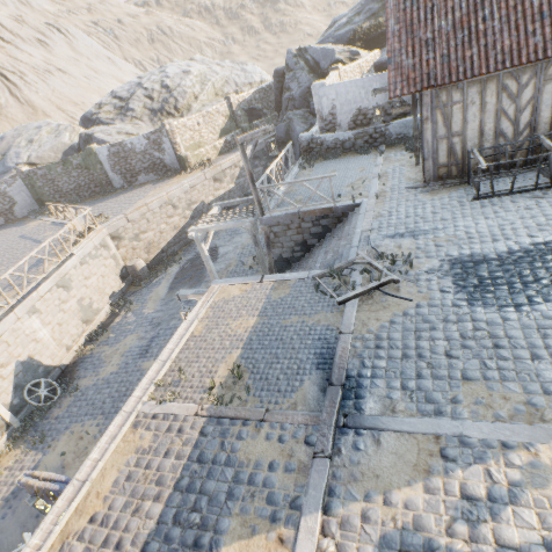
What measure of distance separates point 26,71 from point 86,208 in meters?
51.4

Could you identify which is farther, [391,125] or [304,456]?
[391,125]

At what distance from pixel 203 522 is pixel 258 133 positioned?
40.2ft

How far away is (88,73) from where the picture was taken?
6981 cm

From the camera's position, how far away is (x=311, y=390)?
6.73 meters

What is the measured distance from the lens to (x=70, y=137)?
3115 cm

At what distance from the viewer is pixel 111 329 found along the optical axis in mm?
17299

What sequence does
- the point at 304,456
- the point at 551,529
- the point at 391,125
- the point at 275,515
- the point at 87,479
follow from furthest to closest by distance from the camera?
the point at 391,125, the point at 87,479, the point at 304,456, the point at 275,515, the point at 551,529

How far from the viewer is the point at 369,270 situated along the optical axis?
9441 mm

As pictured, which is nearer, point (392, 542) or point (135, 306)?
point (392, 542)

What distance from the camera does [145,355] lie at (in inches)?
582

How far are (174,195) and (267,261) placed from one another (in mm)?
9954

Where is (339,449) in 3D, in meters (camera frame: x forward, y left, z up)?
(5.52, -0.97, -2.69)

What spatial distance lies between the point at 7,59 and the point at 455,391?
7285 centimetres

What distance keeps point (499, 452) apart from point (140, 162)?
1082 inches

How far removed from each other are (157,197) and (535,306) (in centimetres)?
1994

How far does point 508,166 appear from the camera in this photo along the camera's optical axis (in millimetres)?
11848

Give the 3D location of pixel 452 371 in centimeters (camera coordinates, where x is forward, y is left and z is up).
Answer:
(624, -300, -165)

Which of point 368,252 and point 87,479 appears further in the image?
point 368,252

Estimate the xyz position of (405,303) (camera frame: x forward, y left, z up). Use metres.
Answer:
(8.12, -2.80, -0.63)

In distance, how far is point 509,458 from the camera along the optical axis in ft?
15.7

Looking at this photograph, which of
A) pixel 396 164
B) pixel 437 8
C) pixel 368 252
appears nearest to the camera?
pixel 368 252

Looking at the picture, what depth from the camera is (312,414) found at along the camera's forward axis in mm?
6199
